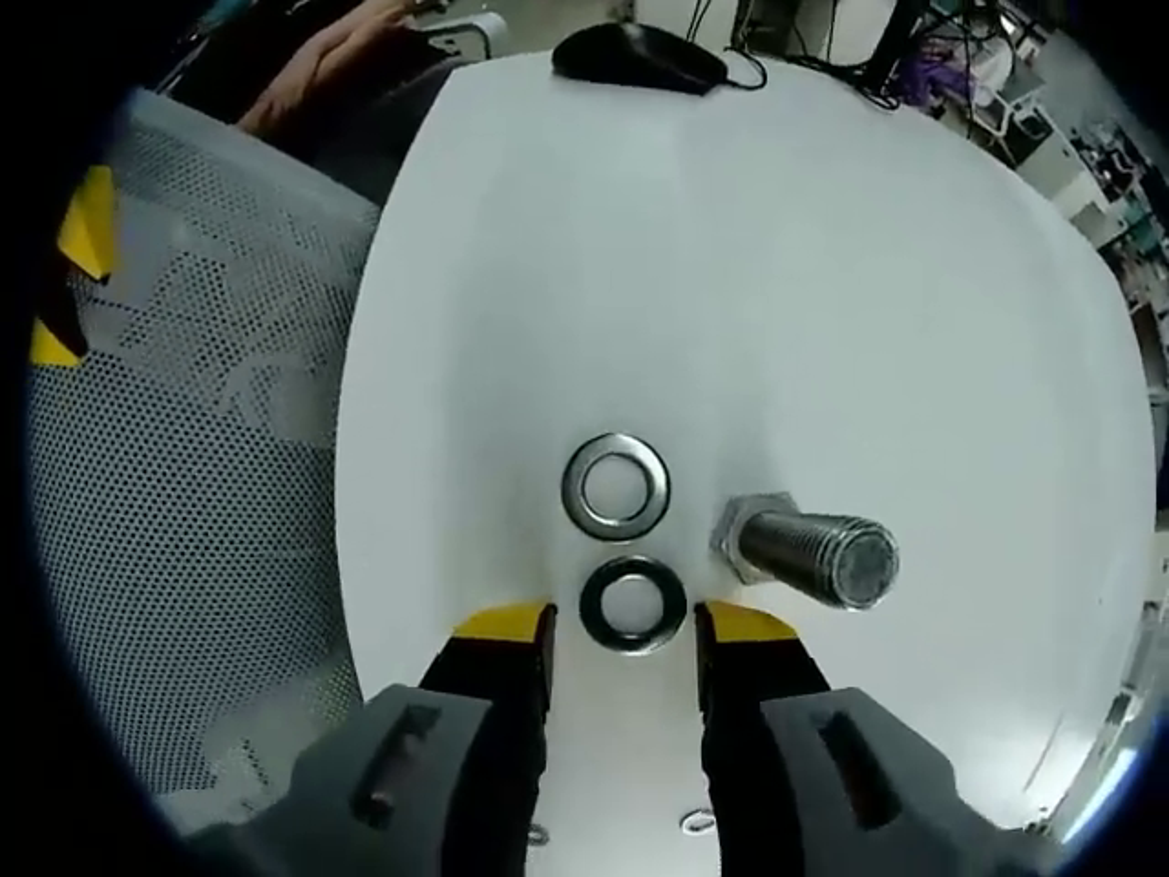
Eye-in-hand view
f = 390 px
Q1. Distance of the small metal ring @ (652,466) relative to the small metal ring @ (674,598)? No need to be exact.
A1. around 5 centimetres

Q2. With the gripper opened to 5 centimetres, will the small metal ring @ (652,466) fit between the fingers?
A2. yes

